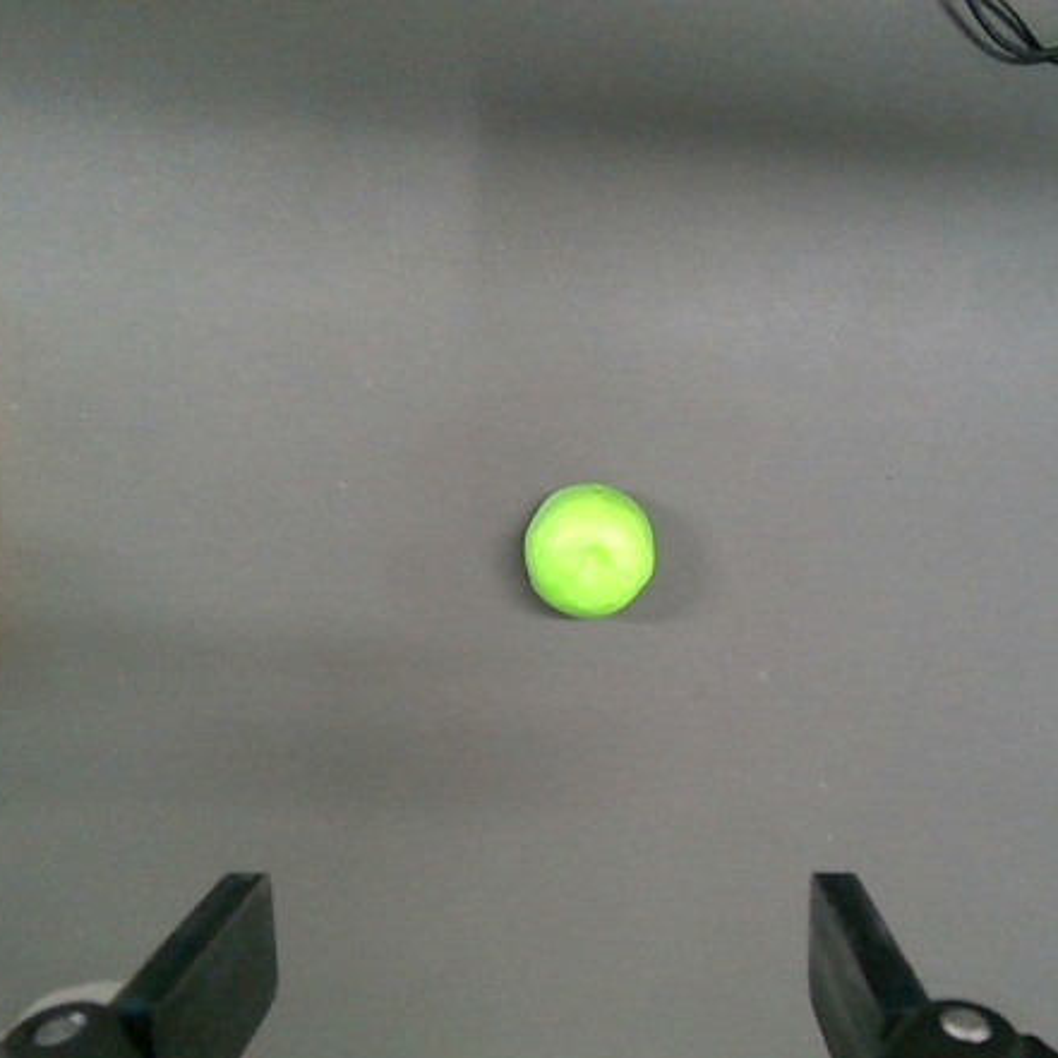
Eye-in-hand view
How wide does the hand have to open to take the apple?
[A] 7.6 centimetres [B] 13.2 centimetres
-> [A] 7.6 centimetres
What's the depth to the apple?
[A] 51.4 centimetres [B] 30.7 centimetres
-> [A] 51.4 centimetres
